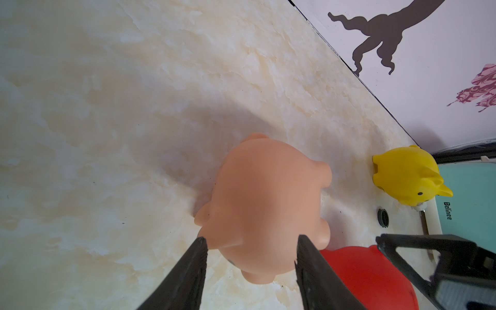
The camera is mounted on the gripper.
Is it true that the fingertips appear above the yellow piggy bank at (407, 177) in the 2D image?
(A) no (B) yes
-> (A)
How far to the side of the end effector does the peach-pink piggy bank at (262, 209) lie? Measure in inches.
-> 0.4 in right
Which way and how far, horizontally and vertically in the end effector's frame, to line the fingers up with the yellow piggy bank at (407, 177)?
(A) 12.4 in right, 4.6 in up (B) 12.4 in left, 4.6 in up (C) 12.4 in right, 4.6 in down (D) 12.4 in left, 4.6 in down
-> (C)
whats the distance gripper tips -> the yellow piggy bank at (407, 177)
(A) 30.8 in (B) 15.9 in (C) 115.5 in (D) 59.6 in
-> (B)
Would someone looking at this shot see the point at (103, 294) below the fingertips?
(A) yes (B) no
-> (A)
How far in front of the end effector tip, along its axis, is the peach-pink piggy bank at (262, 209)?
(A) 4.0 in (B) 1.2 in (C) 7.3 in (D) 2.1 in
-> (B)
